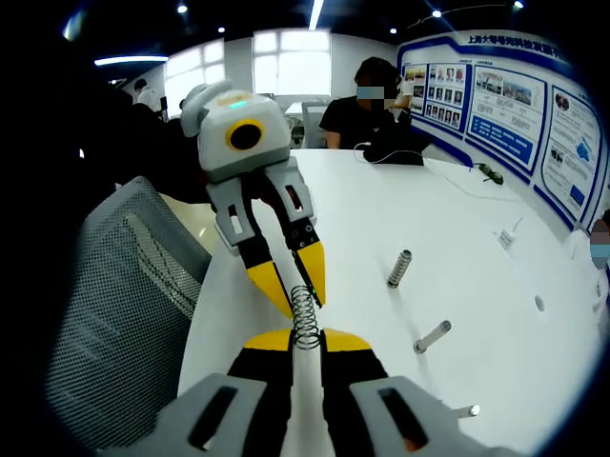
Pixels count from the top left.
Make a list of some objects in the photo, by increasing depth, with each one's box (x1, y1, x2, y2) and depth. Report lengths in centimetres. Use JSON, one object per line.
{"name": "metal rod", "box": [414, 320, 452, 354], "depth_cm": 16.3}
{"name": "black laptop", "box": [363, 110, 430, 166], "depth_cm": 55.1}
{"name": "gray mesh chair", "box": [301, 101, 329, 149], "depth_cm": 115.6}

